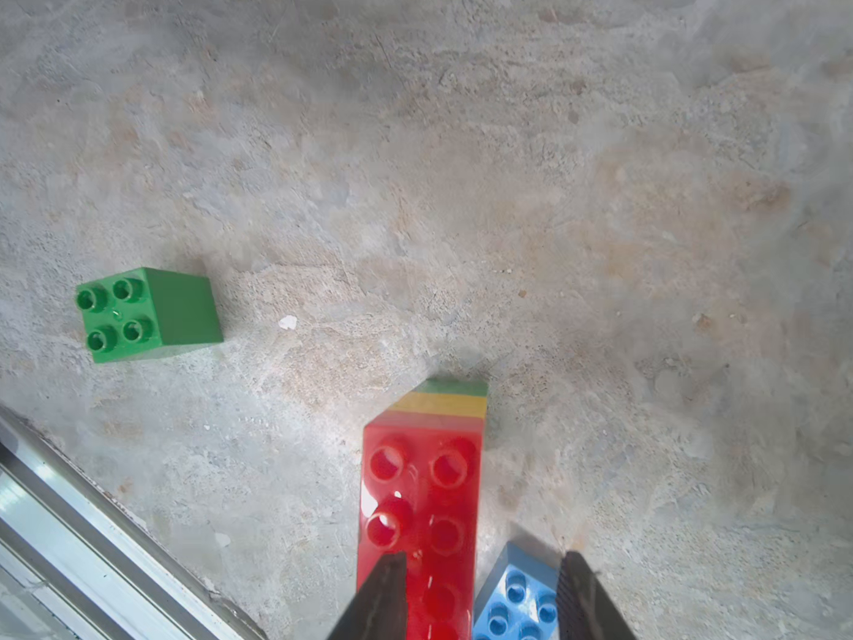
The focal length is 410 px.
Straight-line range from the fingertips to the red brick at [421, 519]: 2.9 cm.
